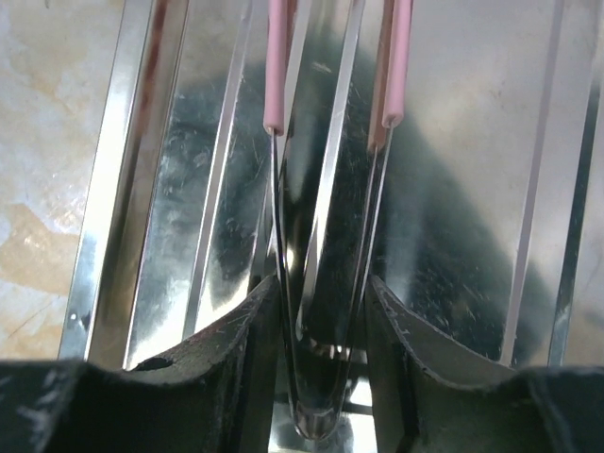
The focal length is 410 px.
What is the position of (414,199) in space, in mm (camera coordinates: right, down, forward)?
(46, -11, 165)

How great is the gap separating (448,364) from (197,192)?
123mm

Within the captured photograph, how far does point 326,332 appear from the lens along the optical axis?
0.16 m

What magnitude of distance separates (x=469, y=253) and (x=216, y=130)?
115 mm

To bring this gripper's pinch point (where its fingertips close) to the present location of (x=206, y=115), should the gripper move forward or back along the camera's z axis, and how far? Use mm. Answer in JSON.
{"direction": "forward", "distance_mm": 19}

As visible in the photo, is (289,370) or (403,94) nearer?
(403,94)

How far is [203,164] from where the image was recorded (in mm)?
167

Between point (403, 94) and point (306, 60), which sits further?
point (306, 60)

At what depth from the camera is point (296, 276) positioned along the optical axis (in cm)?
16.1

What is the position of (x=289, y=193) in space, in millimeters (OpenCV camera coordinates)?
(-5, -13, 165)

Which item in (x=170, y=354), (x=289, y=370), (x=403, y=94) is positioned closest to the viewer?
(x=170, y=354)

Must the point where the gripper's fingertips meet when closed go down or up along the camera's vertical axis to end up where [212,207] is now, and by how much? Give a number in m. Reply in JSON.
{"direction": "up", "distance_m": 0.029}

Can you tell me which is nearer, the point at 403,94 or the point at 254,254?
the point at 403,94

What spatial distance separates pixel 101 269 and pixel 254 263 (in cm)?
5.8

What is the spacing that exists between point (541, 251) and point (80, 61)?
20.4 cm

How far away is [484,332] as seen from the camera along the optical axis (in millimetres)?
162

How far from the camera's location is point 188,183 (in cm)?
16.7

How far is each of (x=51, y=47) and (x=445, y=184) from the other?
0.555ft

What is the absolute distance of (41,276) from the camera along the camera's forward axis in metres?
0.17

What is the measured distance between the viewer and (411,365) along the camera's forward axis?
73 millimetres

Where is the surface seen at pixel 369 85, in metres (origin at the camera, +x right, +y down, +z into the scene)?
(0.028, -0.058, 0.167)

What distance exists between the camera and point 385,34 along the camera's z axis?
163mm

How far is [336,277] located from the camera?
0.16 meters

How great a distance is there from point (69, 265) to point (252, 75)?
0.10 meters

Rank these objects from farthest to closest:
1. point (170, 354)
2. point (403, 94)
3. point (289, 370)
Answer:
point (289, 370)
point (403, 94)
point (170, 354)

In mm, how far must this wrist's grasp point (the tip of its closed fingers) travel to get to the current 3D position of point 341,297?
16

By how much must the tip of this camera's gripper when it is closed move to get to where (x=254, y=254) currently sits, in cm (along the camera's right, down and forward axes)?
(-2.7, -1.0, 1.7)
